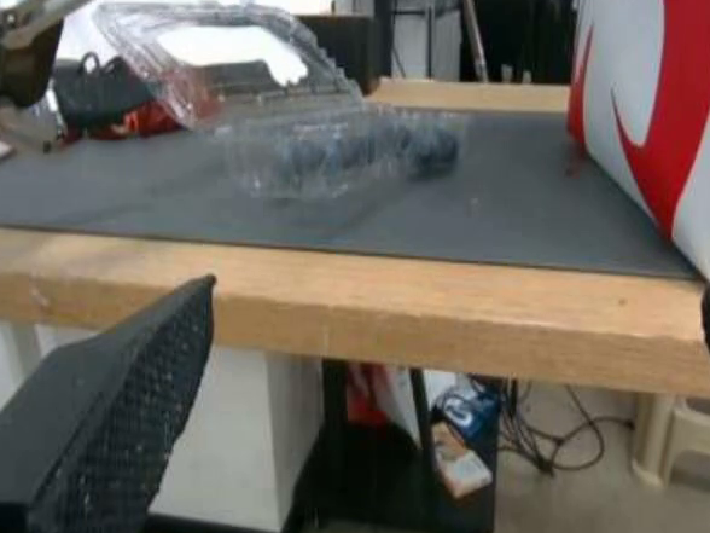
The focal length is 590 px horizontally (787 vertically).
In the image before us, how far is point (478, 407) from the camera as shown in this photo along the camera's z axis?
145.4 cm

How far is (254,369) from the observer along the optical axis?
114.8 centimetres

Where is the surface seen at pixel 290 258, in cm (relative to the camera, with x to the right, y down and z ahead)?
(-3.4, -0.3, 32.8)

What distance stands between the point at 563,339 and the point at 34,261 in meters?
0.281

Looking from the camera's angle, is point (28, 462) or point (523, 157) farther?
point (523, 157)

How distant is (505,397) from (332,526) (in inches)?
22.98

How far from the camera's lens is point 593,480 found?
1383mm

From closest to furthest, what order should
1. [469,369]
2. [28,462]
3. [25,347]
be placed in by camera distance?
1. [28,462]
2. [469,369]
3. [25,347]

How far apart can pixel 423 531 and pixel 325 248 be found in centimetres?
98.4

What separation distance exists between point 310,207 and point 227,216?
0.054m

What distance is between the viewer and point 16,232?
0.376 m

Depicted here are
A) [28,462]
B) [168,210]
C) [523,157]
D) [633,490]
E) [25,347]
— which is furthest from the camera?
[633,490]

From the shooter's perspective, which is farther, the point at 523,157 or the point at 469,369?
the point at 523,157

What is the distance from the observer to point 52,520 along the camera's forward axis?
7.2 centimetres

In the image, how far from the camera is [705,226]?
26.6 centimetres

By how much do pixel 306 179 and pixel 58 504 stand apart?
12.29 inches

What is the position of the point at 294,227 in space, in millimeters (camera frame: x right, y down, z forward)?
(-35, -17, 361)

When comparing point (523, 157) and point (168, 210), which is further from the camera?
point (523, 157)

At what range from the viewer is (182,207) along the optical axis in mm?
403

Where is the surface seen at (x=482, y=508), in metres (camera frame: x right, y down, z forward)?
(0.276, 0.389, 1.232)

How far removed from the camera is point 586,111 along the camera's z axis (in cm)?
44.3

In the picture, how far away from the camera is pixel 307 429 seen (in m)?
1.347

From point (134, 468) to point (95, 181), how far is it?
0.407 m
